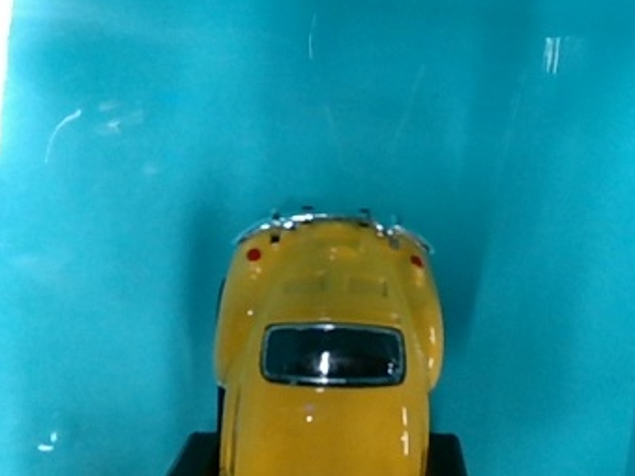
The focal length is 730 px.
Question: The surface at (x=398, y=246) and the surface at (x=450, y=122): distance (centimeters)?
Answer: About 3.8 cm

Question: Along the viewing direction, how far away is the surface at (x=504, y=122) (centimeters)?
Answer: About 17.2 cm

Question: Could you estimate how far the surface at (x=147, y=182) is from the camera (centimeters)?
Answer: About 16.1 cm

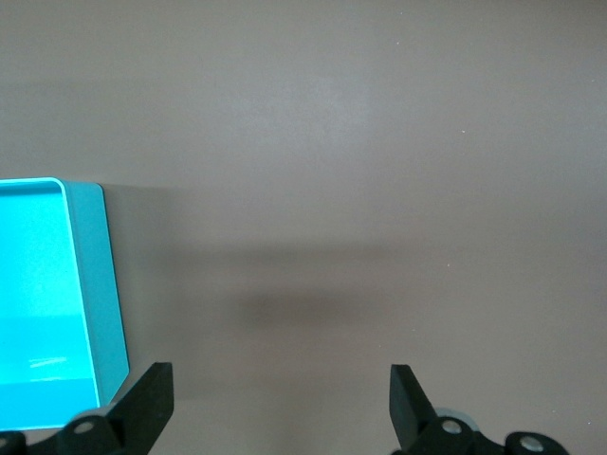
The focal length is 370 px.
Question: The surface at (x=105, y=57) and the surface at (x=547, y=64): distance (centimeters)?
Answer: About 60.7 cm

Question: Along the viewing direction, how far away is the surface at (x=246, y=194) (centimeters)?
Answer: About 52.9 cm

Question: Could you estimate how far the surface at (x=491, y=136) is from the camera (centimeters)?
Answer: About 52.1 cm

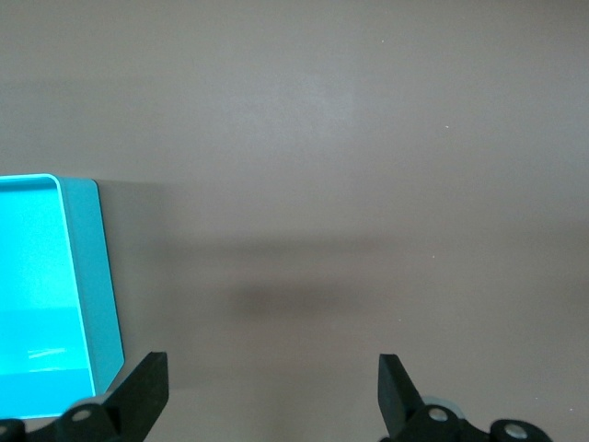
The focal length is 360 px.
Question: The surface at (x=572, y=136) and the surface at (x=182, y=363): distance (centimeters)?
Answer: About 69.3 cm

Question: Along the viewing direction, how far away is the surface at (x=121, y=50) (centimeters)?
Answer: About 49.4 cm

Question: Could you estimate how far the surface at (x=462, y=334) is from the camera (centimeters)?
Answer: About 57.4 cm

